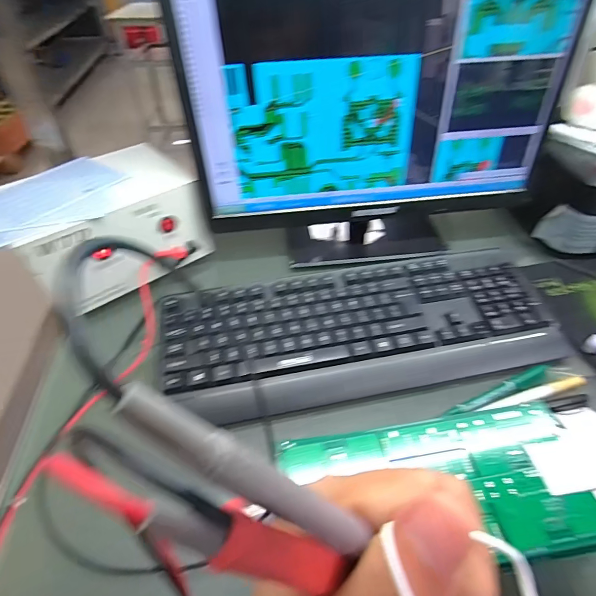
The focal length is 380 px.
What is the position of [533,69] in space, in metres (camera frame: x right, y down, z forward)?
(0.265, -0.257, 0.419)

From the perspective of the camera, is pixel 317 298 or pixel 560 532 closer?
pixel 560 532

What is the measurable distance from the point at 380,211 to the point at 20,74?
0.47 m

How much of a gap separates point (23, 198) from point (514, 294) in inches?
22.90

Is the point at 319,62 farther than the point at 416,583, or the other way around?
the point at 319,62

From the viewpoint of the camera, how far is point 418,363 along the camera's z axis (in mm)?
397

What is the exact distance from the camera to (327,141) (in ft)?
1.46

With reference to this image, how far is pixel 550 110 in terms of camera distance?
0.44 metres

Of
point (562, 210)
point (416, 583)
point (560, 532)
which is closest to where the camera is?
point (416, 583)

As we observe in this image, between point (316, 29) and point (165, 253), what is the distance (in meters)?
0.68

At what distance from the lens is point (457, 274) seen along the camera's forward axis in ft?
1.53

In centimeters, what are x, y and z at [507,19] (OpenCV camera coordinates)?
(21.5, -28.6, 38.3)

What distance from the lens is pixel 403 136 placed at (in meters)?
0.45

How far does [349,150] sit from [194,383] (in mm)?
316

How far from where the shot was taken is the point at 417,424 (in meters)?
0.32

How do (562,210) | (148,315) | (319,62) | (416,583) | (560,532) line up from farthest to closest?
(562,210), (148,315), (319,62), (560,532), (416,583)

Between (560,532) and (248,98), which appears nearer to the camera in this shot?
(560,532)

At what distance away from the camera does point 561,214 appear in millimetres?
506

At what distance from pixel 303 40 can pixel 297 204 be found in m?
0.61

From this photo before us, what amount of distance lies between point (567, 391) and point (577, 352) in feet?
0.22

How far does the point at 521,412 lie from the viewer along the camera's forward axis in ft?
1.03

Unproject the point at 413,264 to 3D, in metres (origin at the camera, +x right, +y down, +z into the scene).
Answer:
(0.144, -0.042, 0.474)

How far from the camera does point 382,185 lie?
489mm
